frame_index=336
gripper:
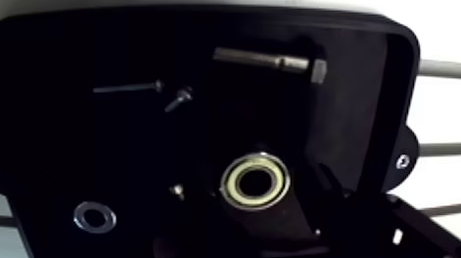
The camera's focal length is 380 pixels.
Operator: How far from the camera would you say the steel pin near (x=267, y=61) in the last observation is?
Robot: 15.2 centimeters
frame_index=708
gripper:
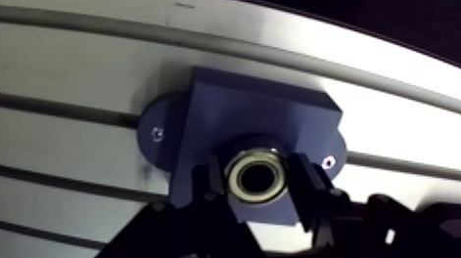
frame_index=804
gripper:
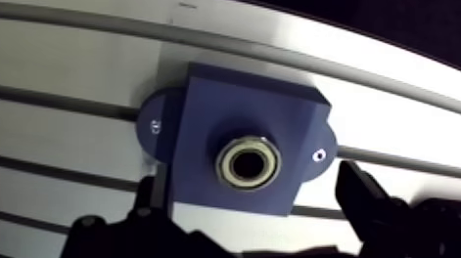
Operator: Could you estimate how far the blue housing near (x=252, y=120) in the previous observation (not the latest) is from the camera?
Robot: 17.8 centimeters
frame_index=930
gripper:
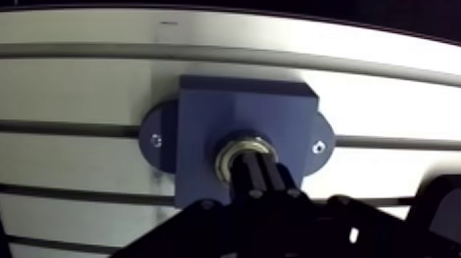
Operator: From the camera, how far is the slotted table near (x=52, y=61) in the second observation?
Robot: 17.7 centimeters
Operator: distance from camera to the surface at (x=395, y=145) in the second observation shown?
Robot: 22.4 centimeters
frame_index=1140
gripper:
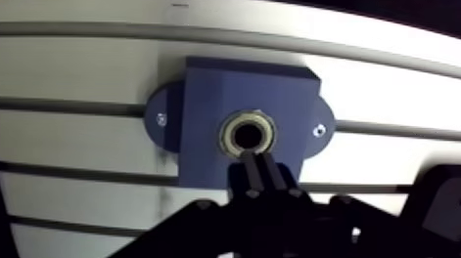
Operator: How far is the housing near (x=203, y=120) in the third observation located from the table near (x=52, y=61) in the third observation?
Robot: 9.0 centimeters
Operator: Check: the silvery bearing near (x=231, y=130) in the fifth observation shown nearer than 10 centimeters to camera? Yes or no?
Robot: no
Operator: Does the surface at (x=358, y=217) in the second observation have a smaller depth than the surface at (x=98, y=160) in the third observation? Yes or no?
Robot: yes
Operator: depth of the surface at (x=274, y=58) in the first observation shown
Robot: 15.2 centimeters
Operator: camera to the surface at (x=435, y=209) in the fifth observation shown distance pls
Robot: 28.6 centimeters
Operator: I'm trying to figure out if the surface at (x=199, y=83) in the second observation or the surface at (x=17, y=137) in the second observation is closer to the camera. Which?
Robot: the surface at (x=199, y=83) in the second observation
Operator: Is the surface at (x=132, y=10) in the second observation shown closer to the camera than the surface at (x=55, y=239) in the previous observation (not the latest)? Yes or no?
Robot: yes
